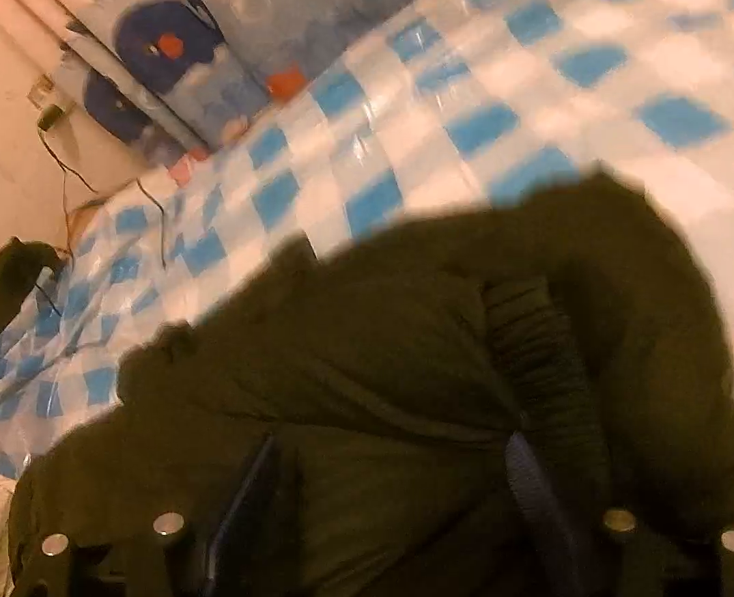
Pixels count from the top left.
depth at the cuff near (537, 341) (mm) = 112
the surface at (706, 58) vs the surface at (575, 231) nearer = surface at (575, 231)
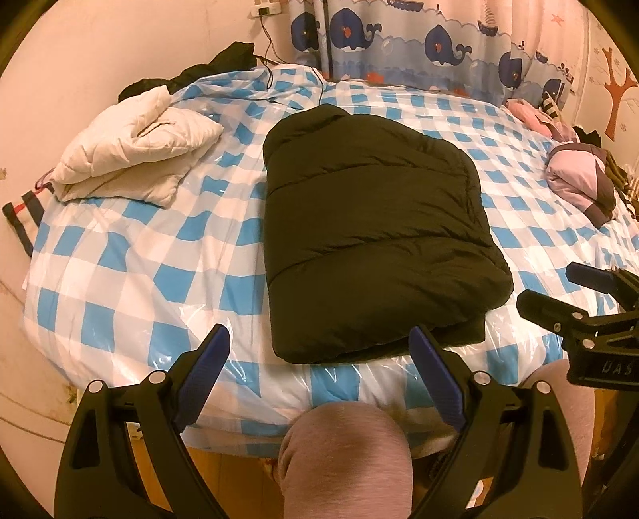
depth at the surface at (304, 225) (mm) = 221
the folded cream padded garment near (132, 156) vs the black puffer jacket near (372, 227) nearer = black puffer jacket
